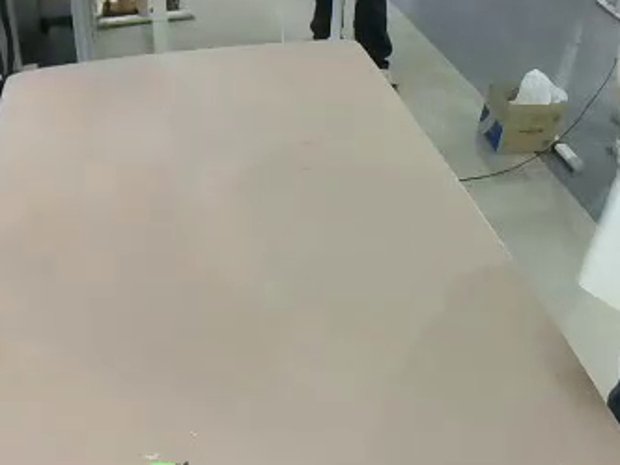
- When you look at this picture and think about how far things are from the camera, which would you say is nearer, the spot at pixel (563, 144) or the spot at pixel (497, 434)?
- the spot at pixel (497, 434)
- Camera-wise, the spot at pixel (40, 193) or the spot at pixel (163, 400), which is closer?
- the spot at pixel (163, 400)
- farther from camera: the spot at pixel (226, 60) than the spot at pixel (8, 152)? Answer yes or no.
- yes
